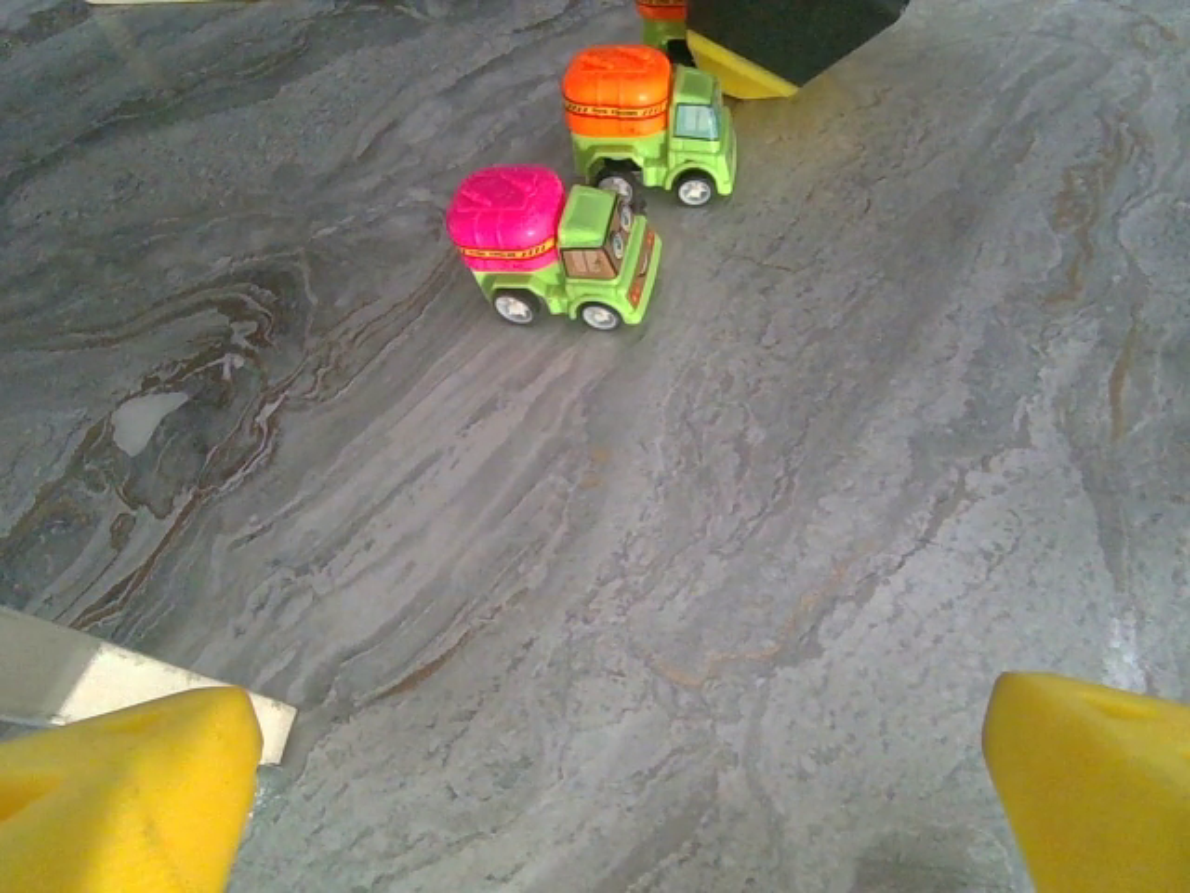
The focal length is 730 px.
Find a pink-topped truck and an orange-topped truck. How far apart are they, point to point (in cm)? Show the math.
Pink-topped truck: pixel (555, 250), depth ~ 17.9 cm
Orange-topped truck: pixel (651, 125), depth ~ 19.7 cm
Offset across the image ~ 4.6 cm
Depth offset = 19.7 - 17.9 = 1.8 cm
Total distance = sqrt(offset across the image**2 + depth offset**2) = sqrt(4.6**2 + 1.8**2) = 4.9 cm
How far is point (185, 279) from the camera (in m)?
0.226
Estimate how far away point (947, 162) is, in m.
0.212
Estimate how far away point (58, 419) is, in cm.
20.4
